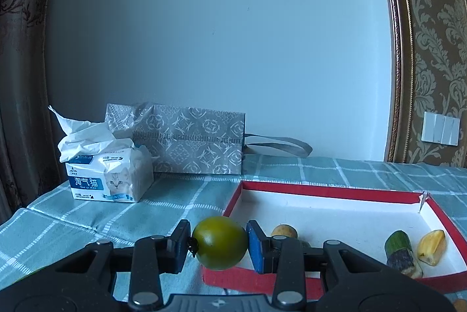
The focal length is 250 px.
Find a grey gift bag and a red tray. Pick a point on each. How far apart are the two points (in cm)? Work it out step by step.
Grey gift bag: pixel (188, 141), depth ≈ 47.6 cm
Red tray: pixel (320, 190), depth ≈ 34.9 cm
Offset across the image ≈ 22.8 cm
Depth offset = 47.6 - 34.9 = 12.7 cm
Total distance = √(offset across the image² + depth offset²) = √(22.8² + 12.7²) = 26.1 cm
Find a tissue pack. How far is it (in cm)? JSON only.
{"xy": [111, 179], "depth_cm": 35.9}
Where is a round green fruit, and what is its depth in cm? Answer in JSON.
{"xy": [221, 242], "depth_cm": 12.6}
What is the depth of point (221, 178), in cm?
45.8
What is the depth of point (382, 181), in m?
0.436
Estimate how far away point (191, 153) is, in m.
0.470
